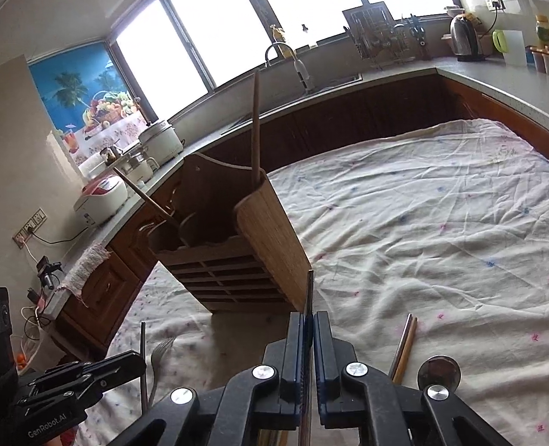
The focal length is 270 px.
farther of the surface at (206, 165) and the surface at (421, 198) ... the surface at (421, 198)
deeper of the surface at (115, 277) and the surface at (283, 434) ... the surface at (115, 277)
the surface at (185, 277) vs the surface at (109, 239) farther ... the surface at (109, 239)
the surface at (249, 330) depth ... 285 mm
